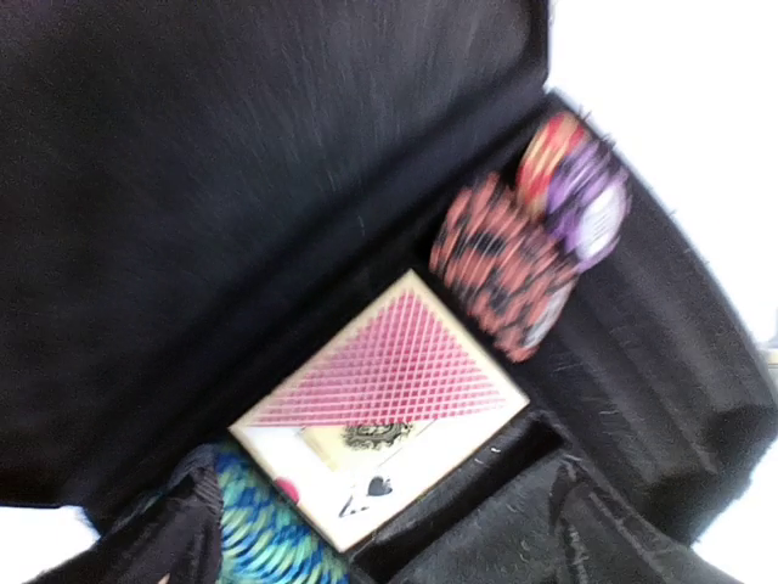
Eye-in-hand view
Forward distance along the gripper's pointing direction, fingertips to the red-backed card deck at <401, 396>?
5.2 cm
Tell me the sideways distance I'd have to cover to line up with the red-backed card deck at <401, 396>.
right by 0.5 cm
